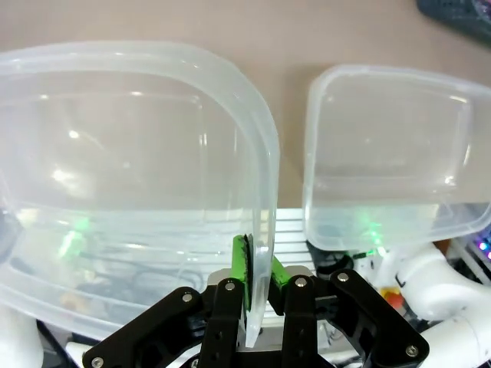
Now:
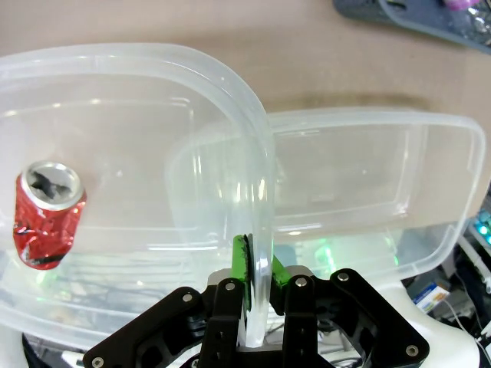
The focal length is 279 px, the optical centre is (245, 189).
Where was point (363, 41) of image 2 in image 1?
[433, 35]
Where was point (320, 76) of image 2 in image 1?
[404, 55]
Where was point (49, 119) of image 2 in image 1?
[150, 49]
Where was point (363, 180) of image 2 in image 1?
[424, 149]
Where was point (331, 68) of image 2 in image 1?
[411, 51]
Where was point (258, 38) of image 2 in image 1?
[365, 16]
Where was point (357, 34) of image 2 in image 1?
[429, 30]
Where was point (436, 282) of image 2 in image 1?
hidden
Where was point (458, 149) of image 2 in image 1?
[489, 134]
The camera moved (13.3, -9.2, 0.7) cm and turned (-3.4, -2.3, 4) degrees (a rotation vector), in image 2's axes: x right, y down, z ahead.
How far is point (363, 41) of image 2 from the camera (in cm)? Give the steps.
In image 1: (433, 35)
Lens distortion: too large to triangulate
Depth ≈ 25.6 cm
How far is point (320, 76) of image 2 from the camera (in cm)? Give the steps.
In image 1: (404, 55)
Lens distortion: too large to triangulate
Depth ≈ 27.8 cm
